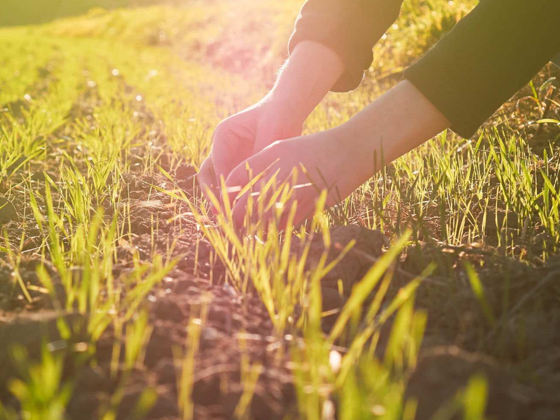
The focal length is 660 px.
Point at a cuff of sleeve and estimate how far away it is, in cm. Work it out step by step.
Position in the image: (443, 96)
Edges: (415, 63), (475, 131)
Size in pixels = √((475 − 415)² + (131 − 63)²) = 91 px
Actual size ≈ 9.7 cm
Depth = focal length × actual size / size in pixels = 660 × 9.7 / 91 = 70.4 cm
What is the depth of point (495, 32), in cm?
70.0
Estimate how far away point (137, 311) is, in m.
0.590
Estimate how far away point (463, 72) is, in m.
0.696
